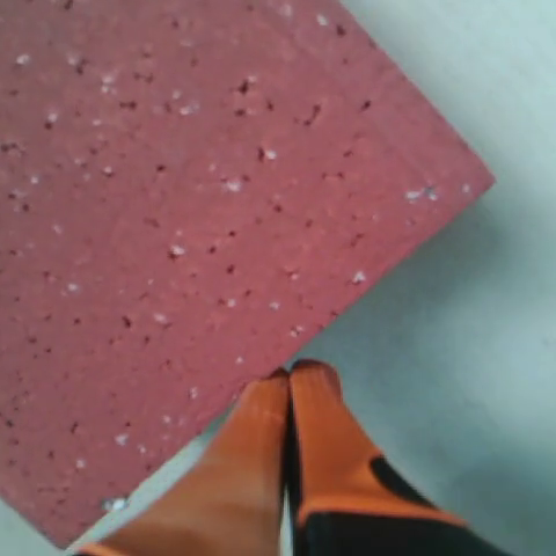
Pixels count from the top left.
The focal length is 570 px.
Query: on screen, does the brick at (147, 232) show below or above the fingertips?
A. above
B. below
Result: A
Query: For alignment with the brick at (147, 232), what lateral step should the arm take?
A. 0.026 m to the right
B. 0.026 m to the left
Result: B
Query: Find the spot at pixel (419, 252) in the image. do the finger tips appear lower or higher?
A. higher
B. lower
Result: B
